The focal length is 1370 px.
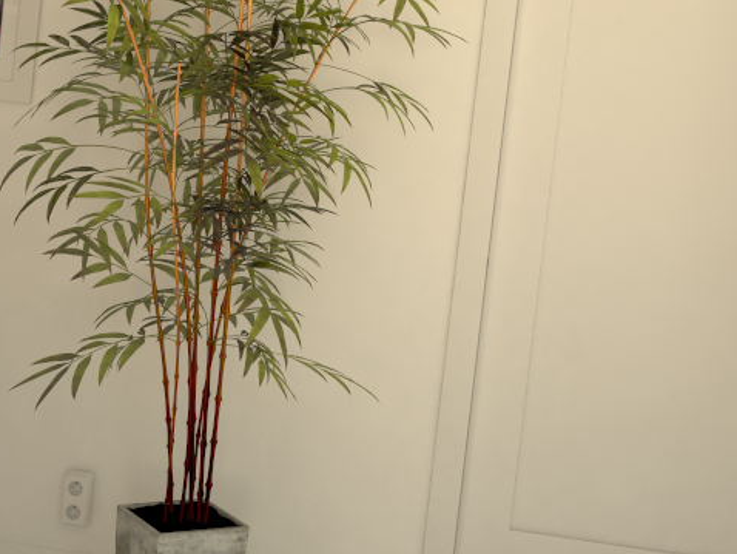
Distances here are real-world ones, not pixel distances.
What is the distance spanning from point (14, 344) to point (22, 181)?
1.21 ft

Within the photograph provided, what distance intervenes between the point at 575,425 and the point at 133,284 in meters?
1.02

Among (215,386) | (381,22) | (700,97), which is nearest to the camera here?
(381,22)

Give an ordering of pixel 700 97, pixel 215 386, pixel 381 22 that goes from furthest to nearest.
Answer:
1. pixel 215 386
2. pixel 700 97
3. pixel 381 22

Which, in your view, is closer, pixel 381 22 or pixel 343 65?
pixel 381 22

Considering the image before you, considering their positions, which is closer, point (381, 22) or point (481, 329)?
point (381, 22)

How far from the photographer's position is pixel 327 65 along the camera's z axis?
268 cm

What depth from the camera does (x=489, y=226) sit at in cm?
292

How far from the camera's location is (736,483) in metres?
2.94

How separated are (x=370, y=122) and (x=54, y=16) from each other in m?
0.75

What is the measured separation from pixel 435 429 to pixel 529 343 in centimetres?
28

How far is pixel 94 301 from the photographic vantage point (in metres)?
3.08

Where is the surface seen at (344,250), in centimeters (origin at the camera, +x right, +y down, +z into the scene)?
(-5, -6, 298)

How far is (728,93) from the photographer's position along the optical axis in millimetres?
2862

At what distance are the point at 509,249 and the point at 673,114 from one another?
452 mm

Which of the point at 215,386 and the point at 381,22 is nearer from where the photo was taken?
the point at 381,22

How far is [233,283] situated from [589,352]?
780 millimetres

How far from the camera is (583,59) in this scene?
2.90 m

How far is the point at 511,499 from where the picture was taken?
9.88ft

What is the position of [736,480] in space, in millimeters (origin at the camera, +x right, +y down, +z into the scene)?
(787, 434, 2940)

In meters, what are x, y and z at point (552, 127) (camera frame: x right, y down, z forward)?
(0.40, -0.32, 2.92)

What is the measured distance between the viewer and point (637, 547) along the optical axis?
2.99 m

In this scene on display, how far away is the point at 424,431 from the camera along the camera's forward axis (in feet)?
9.83
